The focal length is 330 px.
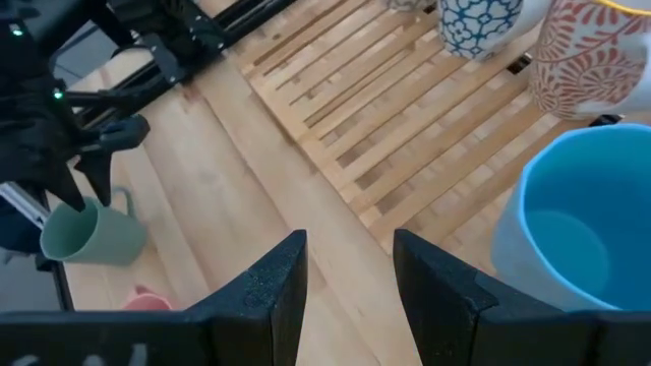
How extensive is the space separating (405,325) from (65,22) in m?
0.907

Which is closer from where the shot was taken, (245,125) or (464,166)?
(464,166)

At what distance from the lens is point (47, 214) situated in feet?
1.848

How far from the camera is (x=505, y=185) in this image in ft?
0.818

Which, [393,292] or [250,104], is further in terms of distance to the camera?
[250,104]

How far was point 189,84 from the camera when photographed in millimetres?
610

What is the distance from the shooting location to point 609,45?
0.181 metres

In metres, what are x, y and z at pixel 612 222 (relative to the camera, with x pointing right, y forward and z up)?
(0.175, 0.197, -0.022)

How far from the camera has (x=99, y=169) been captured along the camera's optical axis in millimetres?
375

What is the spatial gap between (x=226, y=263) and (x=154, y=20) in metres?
0.416

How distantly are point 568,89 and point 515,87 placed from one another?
53 mm

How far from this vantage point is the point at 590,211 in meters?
0.205

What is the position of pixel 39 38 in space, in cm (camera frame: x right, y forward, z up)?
(-60.6, 69.7, 31.5)

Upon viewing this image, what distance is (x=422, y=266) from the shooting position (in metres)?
0.082

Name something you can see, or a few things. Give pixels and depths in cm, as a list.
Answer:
- blue mug [580,234]: 21.5 cm

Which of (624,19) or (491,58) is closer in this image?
(624,19)

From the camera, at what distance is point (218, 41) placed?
60.0 centimetres
